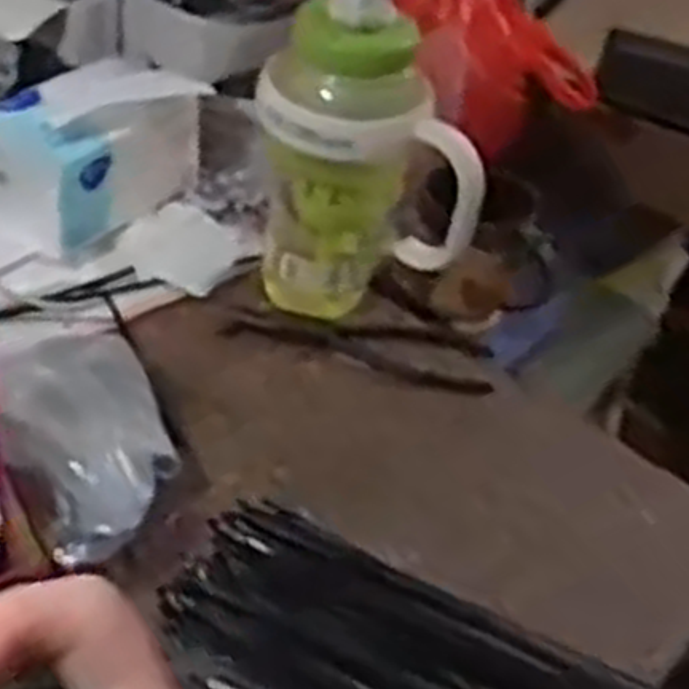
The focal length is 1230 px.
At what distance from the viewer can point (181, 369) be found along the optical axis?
78.9cm

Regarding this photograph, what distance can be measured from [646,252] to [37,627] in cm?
105.8

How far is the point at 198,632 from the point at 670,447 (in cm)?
117.0

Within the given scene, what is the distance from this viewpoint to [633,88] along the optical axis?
1.157 metres

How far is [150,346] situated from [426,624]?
10.31 inches

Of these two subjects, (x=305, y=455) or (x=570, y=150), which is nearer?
(x=305, y=455)

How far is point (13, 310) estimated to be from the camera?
78.4 cm

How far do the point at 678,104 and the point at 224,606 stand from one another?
72.7 cm

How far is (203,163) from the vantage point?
929 mm

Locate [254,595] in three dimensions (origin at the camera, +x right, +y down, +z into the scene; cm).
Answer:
(-4.6, 12.5, 63.8)

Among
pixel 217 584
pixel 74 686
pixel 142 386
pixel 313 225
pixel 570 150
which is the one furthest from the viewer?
pixel 570 150

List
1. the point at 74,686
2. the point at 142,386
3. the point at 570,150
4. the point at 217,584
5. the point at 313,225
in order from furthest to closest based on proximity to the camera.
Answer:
the point at 570,150, the point at 313,225, the point at 142,386, the point at 217,584, the point at 74,686

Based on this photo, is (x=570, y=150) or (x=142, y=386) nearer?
(x=142, y=386)

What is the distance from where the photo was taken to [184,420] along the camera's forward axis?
29.90 inches

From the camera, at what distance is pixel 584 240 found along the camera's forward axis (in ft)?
4.055

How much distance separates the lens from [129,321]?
80.5 cm

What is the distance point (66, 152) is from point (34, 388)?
197mm

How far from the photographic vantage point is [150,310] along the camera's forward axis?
81.2 cm

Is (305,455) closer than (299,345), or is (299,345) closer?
(305,455)

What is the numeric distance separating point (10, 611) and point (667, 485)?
1.866ft

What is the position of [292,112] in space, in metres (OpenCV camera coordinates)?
(-0.031, -0.139, 0.731)

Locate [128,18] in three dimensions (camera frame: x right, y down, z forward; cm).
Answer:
(-16.6, -25.0, 91.8)

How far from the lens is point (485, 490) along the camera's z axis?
741 mm
